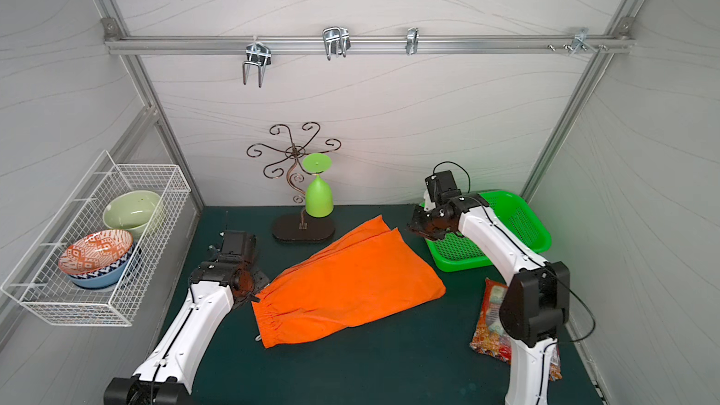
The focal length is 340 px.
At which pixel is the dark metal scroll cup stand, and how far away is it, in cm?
(303, 227), 115.0 cm
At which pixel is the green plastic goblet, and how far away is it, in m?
(319, 202), 0.940 m
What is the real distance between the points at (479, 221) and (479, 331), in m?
0.40
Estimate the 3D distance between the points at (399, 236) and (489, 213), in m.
0.47
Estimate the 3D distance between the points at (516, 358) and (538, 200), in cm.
78.0
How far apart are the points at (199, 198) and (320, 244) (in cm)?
47.9
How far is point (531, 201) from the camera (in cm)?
122.1
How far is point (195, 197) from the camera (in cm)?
119.3
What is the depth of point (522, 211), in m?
1.11
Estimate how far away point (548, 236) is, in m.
1.04
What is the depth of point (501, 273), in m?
0.59
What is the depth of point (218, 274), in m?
0.58
